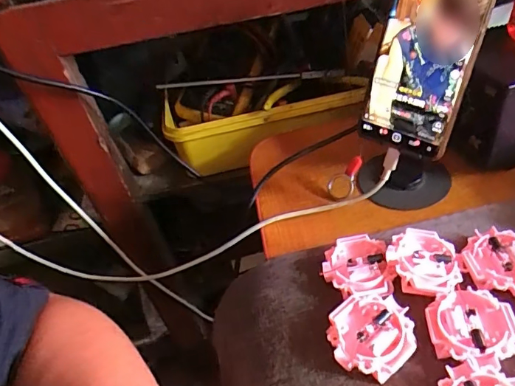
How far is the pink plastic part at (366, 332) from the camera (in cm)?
28.2
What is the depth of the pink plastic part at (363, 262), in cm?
32.2
